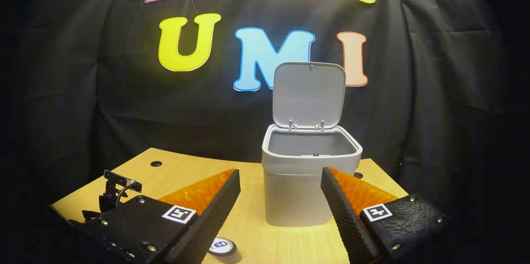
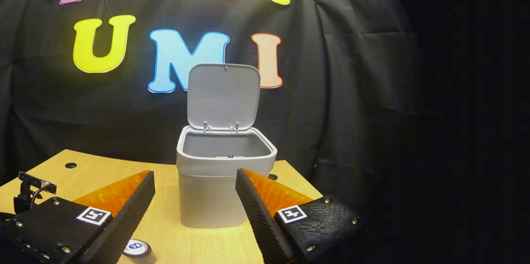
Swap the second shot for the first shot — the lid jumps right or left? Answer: right
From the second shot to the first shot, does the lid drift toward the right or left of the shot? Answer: right
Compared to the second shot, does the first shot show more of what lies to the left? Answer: yes
